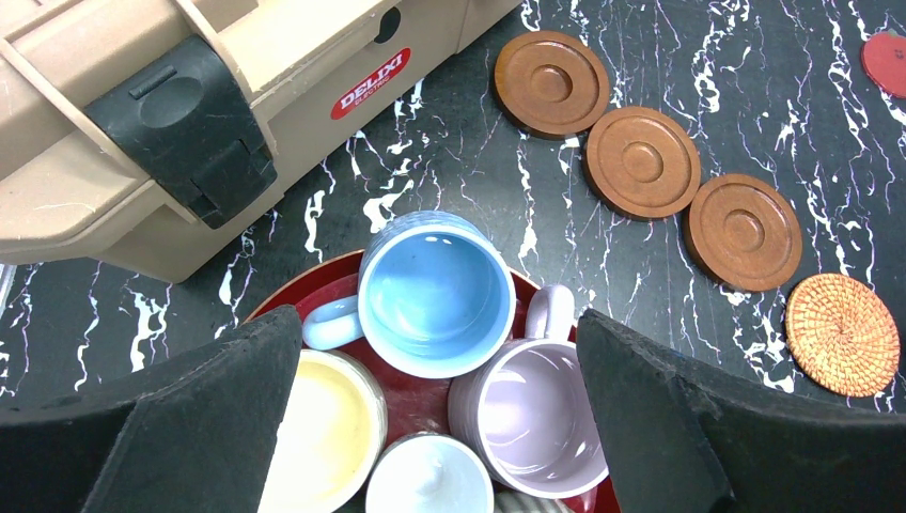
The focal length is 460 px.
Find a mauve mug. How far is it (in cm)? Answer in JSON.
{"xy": [517, 406], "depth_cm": 33.5}
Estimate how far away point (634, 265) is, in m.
0.40
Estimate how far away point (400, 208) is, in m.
0.38
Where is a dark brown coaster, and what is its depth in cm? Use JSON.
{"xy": [551, 82], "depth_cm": 42.6}
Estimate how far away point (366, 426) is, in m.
0.26
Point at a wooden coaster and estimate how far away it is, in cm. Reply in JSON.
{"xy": [643, 165], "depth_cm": 41.6}
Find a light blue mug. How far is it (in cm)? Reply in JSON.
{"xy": [432, 307], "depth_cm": 33.1}
